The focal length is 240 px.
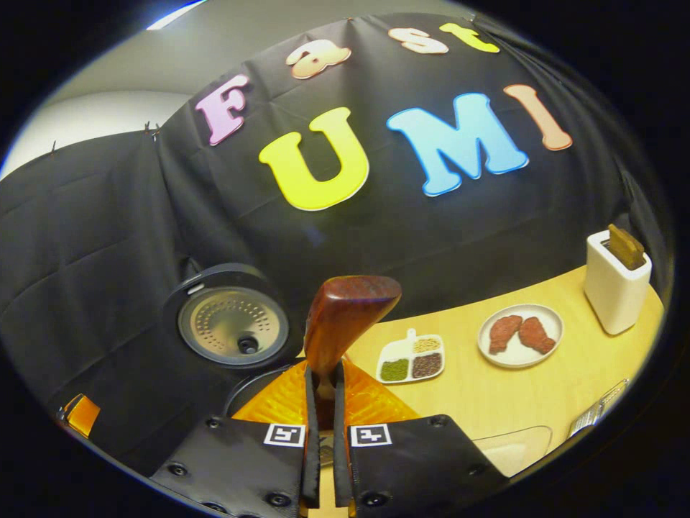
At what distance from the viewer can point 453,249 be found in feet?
2.09

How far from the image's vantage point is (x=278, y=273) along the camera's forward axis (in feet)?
2.60

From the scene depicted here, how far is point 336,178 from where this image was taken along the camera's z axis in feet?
2.12

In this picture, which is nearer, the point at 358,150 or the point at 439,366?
the point at 439,366

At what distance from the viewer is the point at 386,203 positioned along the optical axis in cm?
64.5

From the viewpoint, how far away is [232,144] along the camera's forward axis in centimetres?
65.4

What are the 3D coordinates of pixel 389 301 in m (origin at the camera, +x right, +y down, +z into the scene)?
(0.018, 0.019, 0.090)

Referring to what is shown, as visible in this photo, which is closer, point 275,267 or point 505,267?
point 505,267

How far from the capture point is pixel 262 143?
642 millimetres

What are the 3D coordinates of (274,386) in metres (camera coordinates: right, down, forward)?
(-0.034, 0.074, 0.097)

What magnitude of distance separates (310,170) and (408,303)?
565 mm

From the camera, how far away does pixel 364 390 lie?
9.8cm

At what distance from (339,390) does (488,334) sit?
0.49 m

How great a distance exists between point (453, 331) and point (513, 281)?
30.9 cm

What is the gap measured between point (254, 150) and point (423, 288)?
0.75 metres

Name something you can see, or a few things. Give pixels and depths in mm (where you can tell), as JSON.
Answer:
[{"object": "white chopstick holder", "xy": [615, 288]}, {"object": "wooden utensil", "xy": [625, 246]}, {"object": "clear container", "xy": [514, 447]}, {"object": "wooden table", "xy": [512, 396]}, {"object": "wooden spoon", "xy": [351, 309], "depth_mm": 89}]

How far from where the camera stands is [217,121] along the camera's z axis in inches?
24.69
